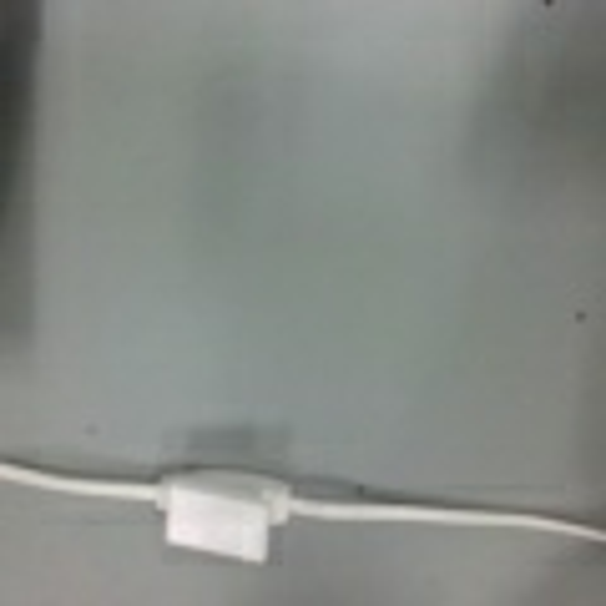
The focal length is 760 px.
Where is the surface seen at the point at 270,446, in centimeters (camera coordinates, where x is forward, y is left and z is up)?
(34.3, 2.6, -5.4)

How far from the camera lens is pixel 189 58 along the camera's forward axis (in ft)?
0.941

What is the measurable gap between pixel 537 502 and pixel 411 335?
4.07 inches

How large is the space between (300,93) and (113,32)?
2.82 inches

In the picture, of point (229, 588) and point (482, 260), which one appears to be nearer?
point (482, 260)

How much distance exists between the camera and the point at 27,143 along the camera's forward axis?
11.81 inches

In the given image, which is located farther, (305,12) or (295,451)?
(295,451)

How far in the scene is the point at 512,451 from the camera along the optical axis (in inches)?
13.55

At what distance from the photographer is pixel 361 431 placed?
13.40 inches

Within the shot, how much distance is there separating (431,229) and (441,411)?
83 mm

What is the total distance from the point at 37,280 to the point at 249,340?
9.0cm

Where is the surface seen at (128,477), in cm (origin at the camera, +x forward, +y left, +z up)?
(34.6, 9.0, -6.8)

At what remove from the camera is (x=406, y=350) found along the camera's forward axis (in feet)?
1.068

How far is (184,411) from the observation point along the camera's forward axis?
0.336 metres

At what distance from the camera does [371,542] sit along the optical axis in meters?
0.365

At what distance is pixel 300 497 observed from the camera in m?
0.350

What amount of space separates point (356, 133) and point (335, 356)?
93 millimetres

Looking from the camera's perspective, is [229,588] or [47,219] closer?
[47,219]

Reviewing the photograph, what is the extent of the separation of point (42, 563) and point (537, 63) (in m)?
0.307

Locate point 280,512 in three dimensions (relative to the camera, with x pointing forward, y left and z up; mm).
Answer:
(339, 21, -82)

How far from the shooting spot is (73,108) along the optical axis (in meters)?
0.295
